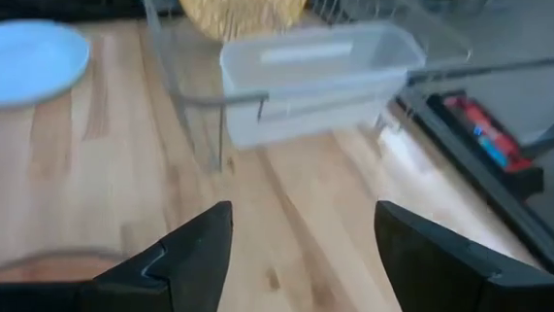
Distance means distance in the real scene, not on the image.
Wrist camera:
<question>Say how far the spot at (546, 169) is from the spot at (215, 160).</question>
<answer>About 76.7 inches.</answer>
<question>How far off is the spot at (244, 189) from whoever took this picture?</question>
<answer>It's roughly 14.0 inches from the lens.</answer>
<question>which is deeper the spot at (447, 115) or the spot at (30, 111)</question>
<answer>That would be the spot at (447, 115).</answer>
<question>Which one is farther, camera-wise: the spot at (528, 156) or the spot at (308, 156)?</question>
<answer>The spot at (528, 156), it's more distant.</answer>
<question>Which is further off, the spot at (546, 169) or the spot at (215, 160)?</question>
<answer>The spot at (546, 169) is the farther one.</answer>
<question>How far do you reckon the spot at (244, 189) is from the spot at (308, 156)?</question>
<answer>Approximately 3.7 inches.</answer>
